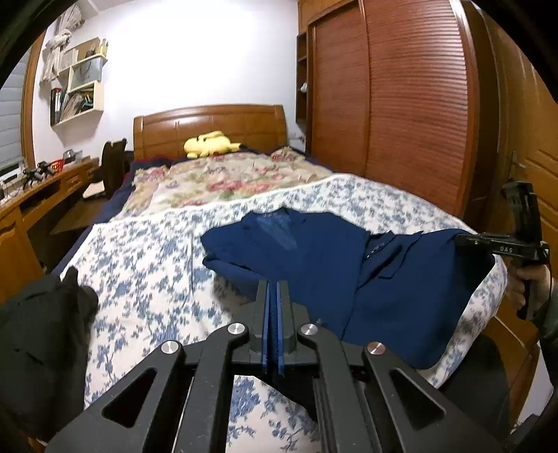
**Tell me the distance between the yellow plush toy at x=209, y=143 and the slatted wardrobe at x=401, y=122. (in inches)**
51.6

**Tell me the distance between the spot at x=283, y=81 and the spot at x=301, y=168. (in inches)**
45.0

**Tell me the distance between the navy blue jacket at x=314, y=258 and the flowered quilt at x=223, y=178. (in inches)**
34.9

**Tell me the distance between the spot at x=200, y=97 and the spot at x=221, y=208. (in inches)**
55.1

**Tell me the distance between the spot at x=156, y=73 and the spot at x=294, y=329. (in inches)**
81.7

**Please report the distance between the lens and the spot at x=309, y=267. (in inches)**
16.9

